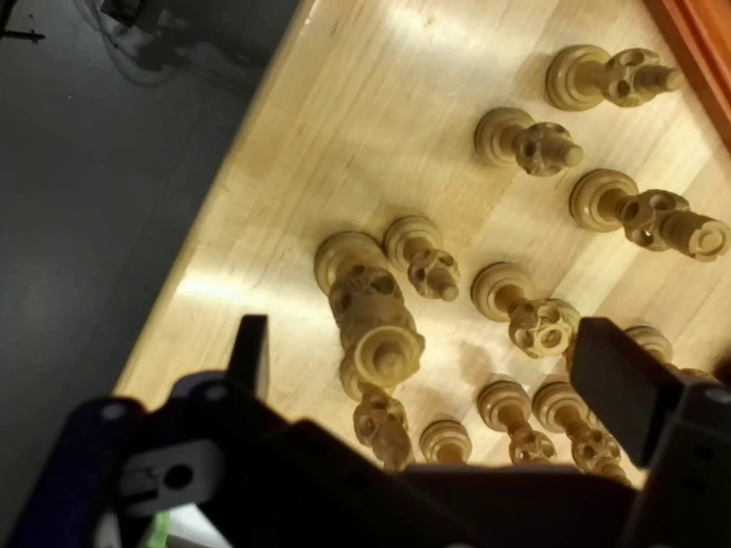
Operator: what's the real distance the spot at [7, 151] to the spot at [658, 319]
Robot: 52.7 inches.
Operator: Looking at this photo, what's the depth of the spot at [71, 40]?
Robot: 44.6 inches.
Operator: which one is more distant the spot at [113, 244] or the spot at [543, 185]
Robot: The spot at [113, 244].
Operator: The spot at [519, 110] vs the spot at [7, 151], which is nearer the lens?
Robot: The spot at [519, 110].
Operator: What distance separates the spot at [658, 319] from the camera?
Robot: 12.2 inches.
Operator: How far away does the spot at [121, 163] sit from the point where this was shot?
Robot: 48.7 inches.
